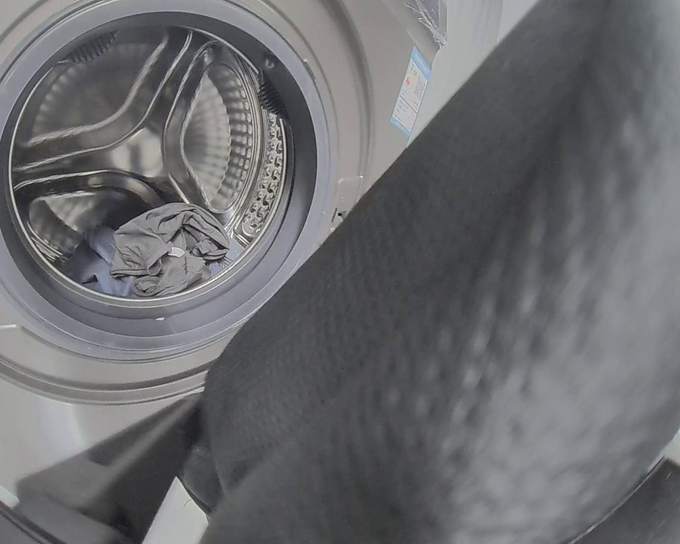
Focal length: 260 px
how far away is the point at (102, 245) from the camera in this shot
approximately 0.279 m

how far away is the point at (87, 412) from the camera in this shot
approximately 0.171 m

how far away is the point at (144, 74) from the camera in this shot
approximately 0.260 m

